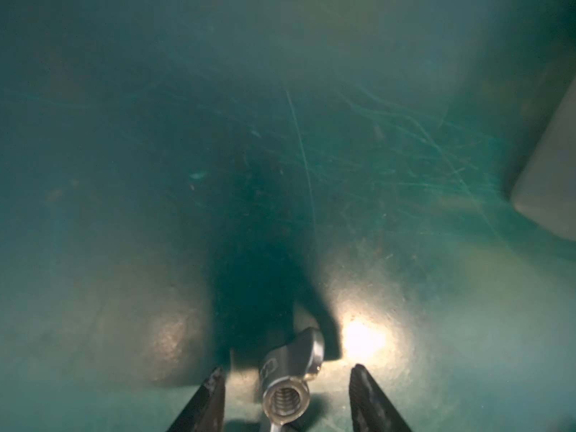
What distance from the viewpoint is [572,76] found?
3.52 inches

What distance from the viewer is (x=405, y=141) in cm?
8.7

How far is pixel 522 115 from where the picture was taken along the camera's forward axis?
90 mm

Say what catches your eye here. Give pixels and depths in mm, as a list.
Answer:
- silver wing nut [284, 394]: 88 mm

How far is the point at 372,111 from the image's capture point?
8.4 centimetres

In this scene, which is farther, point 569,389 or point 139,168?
point 569,389

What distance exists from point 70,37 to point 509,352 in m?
0.20

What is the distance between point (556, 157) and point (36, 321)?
0.19m

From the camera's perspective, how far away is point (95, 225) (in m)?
0.08

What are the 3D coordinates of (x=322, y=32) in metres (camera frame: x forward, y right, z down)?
(0.078, 0.011, -0.053)

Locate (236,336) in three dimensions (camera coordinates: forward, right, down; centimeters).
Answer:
(9.2, -2.0, 4.4)

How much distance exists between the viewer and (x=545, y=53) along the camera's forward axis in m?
0.09

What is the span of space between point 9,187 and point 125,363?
0.07 metres

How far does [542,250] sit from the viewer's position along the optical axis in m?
0.10

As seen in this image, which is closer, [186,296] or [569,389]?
[186,296]

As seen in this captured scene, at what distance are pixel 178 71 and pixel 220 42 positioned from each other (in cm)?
1.5

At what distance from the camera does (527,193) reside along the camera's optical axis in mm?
90
